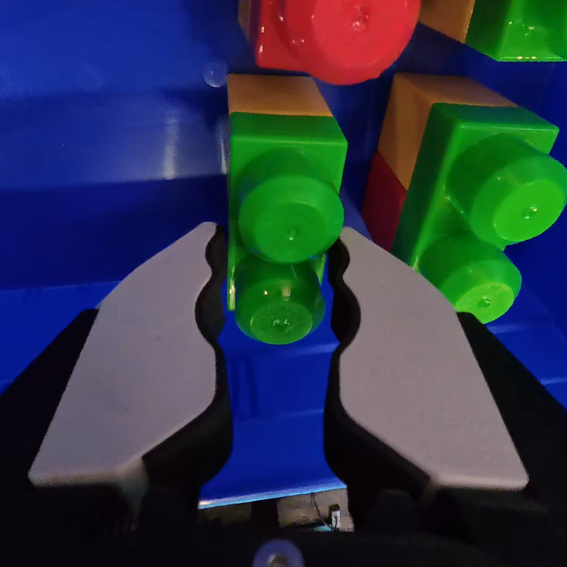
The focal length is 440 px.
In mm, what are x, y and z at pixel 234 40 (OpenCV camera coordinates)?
(-17, -85, 147)

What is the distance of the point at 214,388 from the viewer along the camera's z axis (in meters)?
0.077

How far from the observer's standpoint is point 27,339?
0.184 metres

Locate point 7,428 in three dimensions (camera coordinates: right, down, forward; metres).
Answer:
(-0.043, 0.022, 0.071)

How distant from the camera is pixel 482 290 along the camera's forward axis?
0.132 m

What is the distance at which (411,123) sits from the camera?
5.83 inches

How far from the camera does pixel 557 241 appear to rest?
0.184 metres

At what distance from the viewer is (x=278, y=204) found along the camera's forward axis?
103 mm

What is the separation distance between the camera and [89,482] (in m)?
0.064

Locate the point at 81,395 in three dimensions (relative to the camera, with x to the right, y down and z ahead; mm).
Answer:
(-34, 18, 76)

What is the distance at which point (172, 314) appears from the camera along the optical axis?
9.3 cm

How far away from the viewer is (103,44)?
5.60 inches
